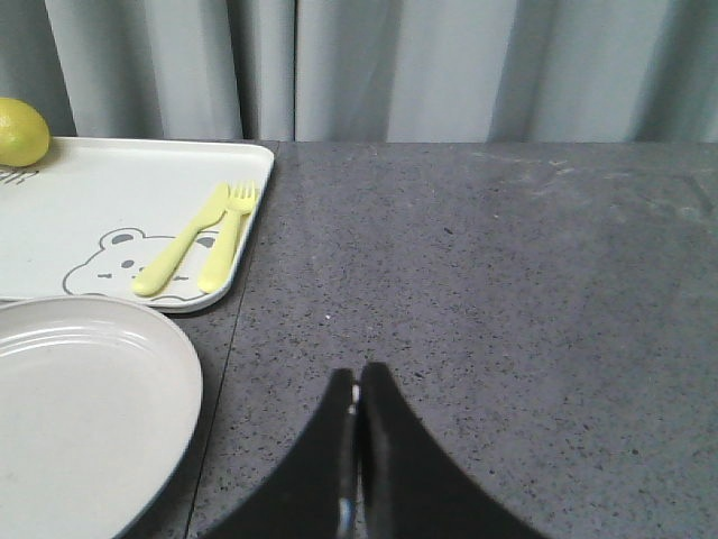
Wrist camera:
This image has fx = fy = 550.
Checking: how far is the surface at x=18, y=384 from my camera right now? No need to be exact.
Answer: That's 336 mm.
Estimate the camera's range to the surface at x=693, y=171. No need to be exact.
Answer: The camera is 591 mm from the surface at x=693, y=171.
Give the depth of the surface at x=137, y=334 relative to the camera. No need to be exact.
Answer: I'd say 356 mm.
Work out how far the surface at x=355, y=299 is from the camera's viewpoint. No need to be exact.
Answer: The depth is 410 mm.
From the camera, how far is the surface at x=323, y=291? No need to be exact.
Answer: About 417 mm.
how far away is the surface at x=107, y=481 from the camera in this shot
No need to be exact.
Answer: Estimated at 285 mm.
So how far away from us is the surface at x=695, y=37 in this picture? No need to be exact.
Answer: Approximately 620 mm.
